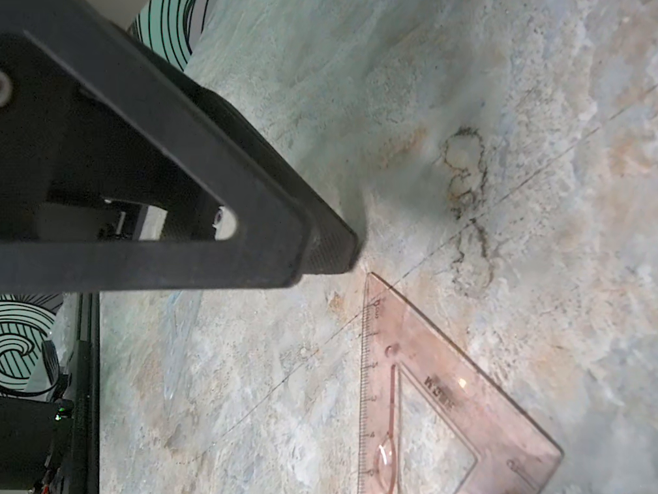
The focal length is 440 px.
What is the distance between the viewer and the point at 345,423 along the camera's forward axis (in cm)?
13.6

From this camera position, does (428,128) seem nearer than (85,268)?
No

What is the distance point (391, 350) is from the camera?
130mm

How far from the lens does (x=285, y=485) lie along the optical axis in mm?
149

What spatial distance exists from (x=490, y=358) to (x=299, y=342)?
85 mm

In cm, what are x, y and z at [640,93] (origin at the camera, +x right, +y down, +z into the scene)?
(7.1, -3.2, 9.5)

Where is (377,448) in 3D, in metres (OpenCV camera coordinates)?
(0.014, 0.055, 0.122)

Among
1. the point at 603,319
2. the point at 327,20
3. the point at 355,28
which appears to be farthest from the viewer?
the point at 327,20

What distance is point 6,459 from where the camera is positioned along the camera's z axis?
0.346 metres

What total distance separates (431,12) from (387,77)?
26 mm

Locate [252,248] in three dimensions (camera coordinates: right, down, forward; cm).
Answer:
(-1.6, 0.1, 10.3)

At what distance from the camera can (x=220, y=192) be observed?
101 mm

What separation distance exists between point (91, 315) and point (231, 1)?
323mm

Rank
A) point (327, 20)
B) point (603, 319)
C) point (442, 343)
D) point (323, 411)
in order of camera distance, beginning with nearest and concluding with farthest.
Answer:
point (603, 319) < point (442, 343) < point (323, 411) < point (327, 20)

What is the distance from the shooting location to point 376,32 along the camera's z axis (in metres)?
0.199

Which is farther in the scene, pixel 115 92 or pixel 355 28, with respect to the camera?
pixel 355 28

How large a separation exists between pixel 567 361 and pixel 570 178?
4.1cm

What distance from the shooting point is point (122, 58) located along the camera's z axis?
0.095 m

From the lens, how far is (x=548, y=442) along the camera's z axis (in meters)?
0.085

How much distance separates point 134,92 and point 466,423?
9.9 cm

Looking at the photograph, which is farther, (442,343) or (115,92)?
(442,343)

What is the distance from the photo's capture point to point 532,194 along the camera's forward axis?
10.8cm

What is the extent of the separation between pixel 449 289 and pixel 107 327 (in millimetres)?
374
